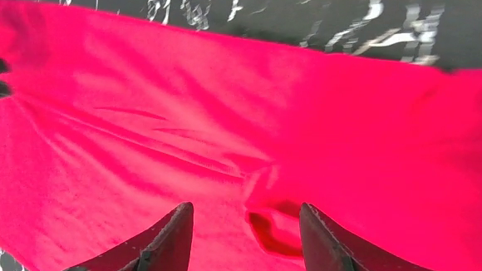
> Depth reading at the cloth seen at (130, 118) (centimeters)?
It's roughly 30.5 cm from the lens.
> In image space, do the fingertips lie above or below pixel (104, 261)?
The fingertips appear above pixel (104, 261) in the image.
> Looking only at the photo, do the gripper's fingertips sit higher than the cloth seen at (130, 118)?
No.
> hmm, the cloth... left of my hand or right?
left
